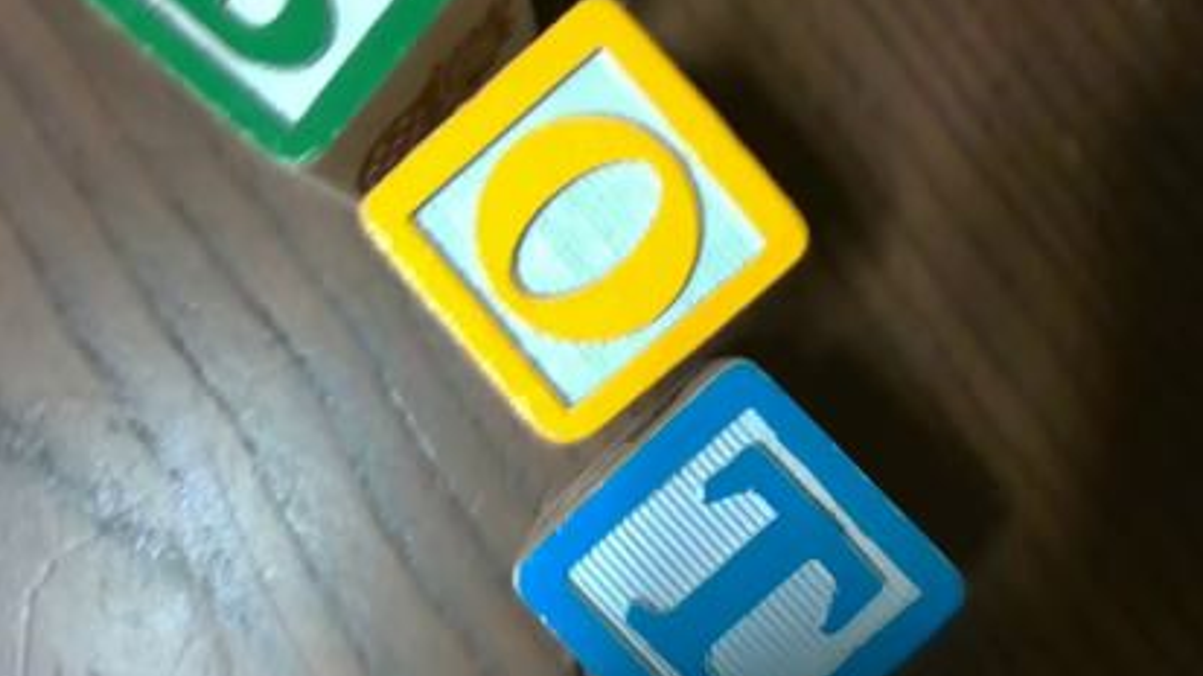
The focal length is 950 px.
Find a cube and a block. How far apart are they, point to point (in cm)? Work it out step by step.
Cube: pixel (586, 225), depth ≈ 8.3 cm
Block: pixel (735, 581), depth ≈ 8.5 cm
Difference across the image ≈ 3.4 cm
Depth difference = 8.5 - 8.3 = 0.2 cm
Straight-line distance = sqrt(difference across the image^2 + depth difference^2) = sqrt(3.4^2 + 0.2^2) = 3.4 cm
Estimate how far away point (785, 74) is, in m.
0.11
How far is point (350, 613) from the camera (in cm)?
11.9
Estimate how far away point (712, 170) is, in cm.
8.1
